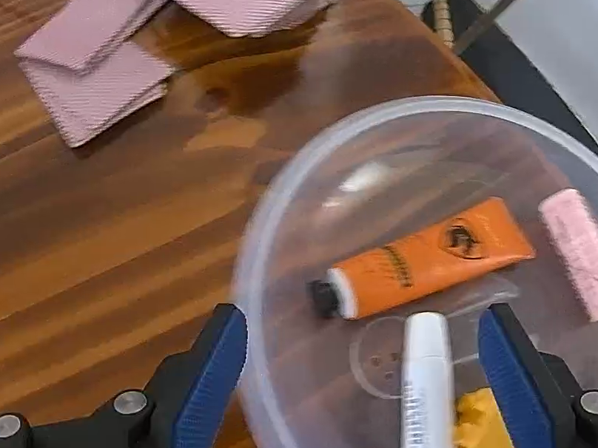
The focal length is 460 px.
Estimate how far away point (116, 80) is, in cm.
22.4
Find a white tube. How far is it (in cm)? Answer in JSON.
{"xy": [427, 404], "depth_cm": 16.0}
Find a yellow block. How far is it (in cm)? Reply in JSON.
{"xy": [488, 432], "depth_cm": 14.7}
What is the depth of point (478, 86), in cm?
29.1
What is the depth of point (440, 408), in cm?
15.9
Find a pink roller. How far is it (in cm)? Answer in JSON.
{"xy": [582, 256], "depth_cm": 21.0}
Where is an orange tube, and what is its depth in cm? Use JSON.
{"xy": [427, 259], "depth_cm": 19.1}
